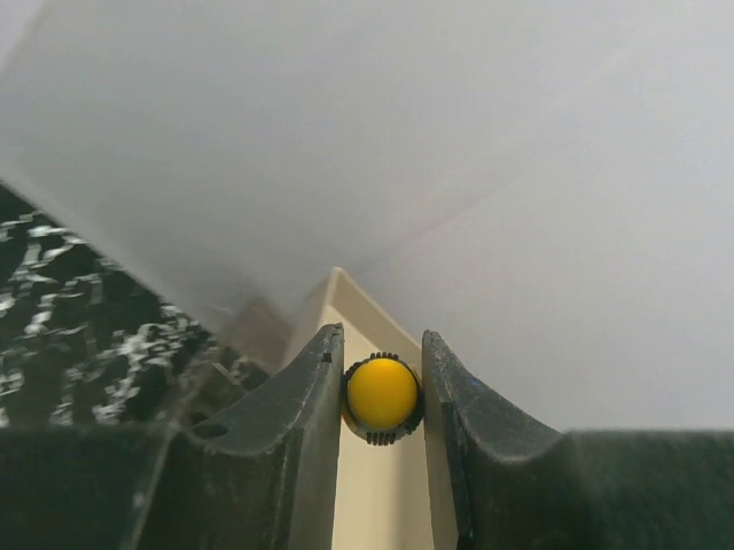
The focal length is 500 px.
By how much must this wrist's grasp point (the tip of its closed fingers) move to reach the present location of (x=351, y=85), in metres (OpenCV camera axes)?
(-0.019, -0.205, 0.339)

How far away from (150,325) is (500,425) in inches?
23.63

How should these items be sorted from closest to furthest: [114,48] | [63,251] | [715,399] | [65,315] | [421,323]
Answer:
1. [114,48]
2. [65,315]
3. [63,251]
4. [421,323]
5. [715,399]

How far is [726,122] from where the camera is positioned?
47.6cm

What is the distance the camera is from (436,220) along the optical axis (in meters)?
0.566

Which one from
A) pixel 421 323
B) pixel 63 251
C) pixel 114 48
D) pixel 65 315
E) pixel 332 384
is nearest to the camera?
pixel 332 384

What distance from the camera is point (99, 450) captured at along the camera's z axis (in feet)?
0.110

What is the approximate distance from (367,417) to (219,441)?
0.188 feet

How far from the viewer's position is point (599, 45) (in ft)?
1.475

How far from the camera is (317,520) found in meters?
0.084

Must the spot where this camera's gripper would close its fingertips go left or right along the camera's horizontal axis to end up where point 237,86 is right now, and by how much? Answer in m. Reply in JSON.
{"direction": "left", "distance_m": 0.132}

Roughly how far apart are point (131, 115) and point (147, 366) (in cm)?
27.3

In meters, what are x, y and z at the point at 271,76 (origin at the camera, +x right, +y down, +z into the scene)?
(-0.093, -0.194, 0.489)

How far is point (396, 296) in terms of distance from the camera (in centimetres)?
63.5

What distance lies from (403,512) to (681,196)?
44.3 cm

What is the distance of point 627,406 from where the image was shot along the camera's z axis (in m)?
0.735

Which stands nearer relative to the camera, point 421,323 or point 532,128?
point 532,128

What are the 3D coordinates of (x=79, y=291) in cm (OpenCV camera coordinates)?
(-31.6, 1.8, 55.7)

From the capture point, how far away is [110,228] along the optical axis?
1.965 ft

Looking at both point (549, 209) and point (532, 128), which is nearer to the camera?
point (532, 128)

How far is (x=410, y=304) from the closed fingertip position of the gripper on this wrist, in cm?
49.4

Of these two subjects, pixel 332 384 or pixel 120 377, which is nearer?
pixel 332 384

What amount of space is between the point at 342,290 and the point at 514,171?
224 millimetres

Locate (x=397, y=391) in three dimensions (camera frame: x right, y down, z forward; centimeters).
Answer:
(0.8, 2.8, 12.1)

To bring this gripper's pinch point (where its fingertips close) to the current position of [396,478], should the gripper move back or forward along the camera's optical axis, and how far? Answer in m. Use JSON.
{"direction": "forward", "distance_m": 0.316}

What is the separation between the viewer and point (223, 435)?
71 millimetres

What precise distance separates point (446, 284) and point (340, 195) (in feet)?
0.577
